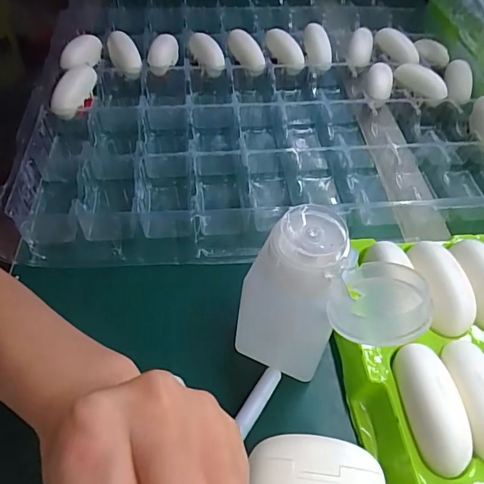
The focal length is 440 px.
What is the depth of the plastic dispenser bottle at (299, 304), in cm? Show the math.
Opposite edges: (316, 204), (268, 367)
Real size ≈ 8.9 cm
Size in pixels = √((316 − 268)² + (367 − 204)²) = 170 px
Depth = focal length × real size ÷ size in pixels = 440 × 8.9 ÷ 170 = 23.0 cm
